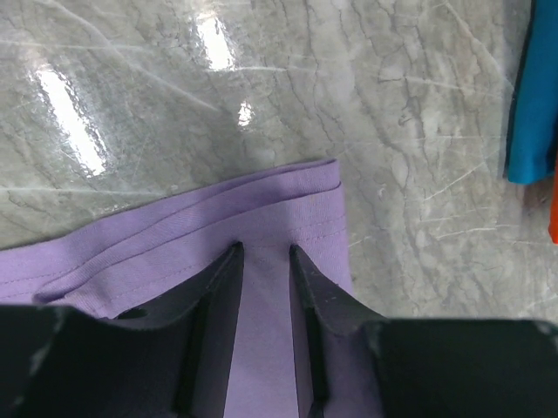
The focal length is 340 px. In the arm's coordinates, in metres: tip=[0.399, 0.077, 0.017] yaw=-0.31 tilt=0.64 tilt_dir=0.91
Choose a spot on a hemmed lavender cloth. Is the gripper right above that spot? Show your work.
Hemmed lavender cloth: pixel (174, 235)
Spot straight below the gripper: (262, 249)
Error right in the picture ~ -0.037 m
Error up in the picture ~ 0.008 m
Picture right, in the arm's axes = (cos(yaw), sin(yaw)) = (cos(-0.31), sin(-0.31)) = (0.952, -0.305)
Picture up, in the arm's axes = (-sin(yaw), cos(yaw)) = (0.305, 0.952)
Move = error right * picture right + error up * picture up = -0.037 * (0.952, -0.305) + 0.008 * (0.305, 0.952) = (-0.033, 0.019) m
Goal = tip + move = (0.399, 0.077) + (-0.033, 0.019) = (0.366, 0.096) m
Distance to move = sqrt((-0.033)**2 + 0.019**2) = 0.038 m
Lined up (within 0.02 m)? 0.038 >= 0.02, so no
